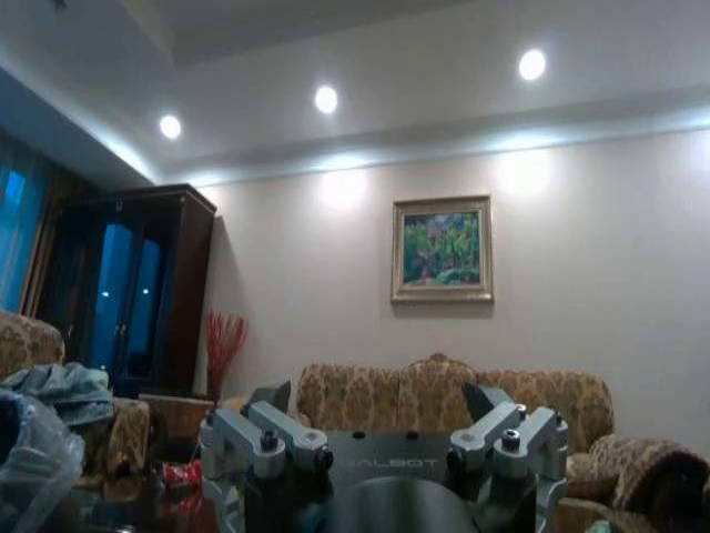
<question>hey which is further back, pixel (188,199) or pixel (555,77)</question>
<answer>Pixel (188,199).</answer>
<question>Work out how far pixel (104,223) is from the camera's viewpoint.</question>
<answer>10.9 feet.</answer>
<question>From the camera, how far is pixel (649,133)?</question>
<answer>8.5 feet.</answer>
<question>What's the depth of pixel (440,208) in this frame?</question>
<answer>9.4 feet.</answer>
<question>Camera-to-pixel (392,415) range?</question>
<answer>7.7 feet.</answer>
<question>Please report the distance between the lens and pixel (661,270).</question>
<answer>7.8 feet.</answer>
